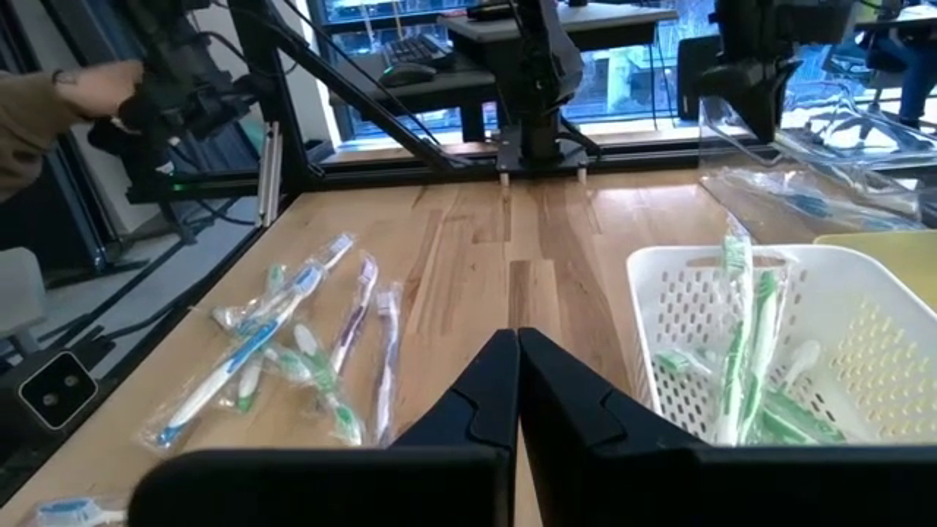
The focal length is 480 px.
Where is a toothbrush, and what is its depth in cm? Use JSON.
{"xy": [303, 286], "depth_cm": 42.8}
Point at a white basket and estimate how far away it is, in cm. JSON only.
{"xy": [854, 309], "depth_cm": 29.4}
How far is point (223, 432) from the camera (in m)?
0.329
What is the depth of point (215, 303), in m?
0.470
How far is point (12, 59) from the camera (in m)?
2.031
